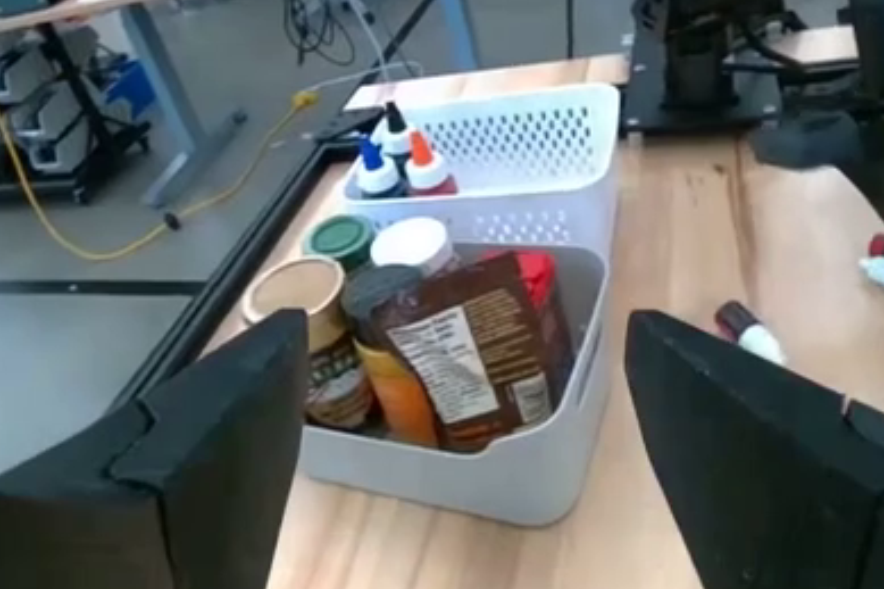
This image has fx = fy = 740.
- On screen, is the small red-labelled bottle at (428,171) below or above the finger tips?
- Above.
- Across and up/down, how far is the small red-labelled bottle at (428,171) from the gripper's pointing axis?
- Right 0.4 cm and down 8.8 cm.
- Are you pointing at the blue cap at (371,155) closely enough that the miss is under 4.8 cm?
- No.
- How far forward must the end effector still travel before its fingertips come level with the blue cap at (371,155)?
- ~41.4 cm.
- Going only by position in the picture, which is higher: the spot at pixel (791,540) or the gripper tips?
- The gripper tips.
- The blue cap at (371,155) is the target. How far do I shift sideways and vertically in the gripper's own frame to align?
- Left 3.6 cm and down 8.1 cm.
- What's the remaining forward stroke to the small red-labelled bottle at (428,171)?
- ~39.8 cm.
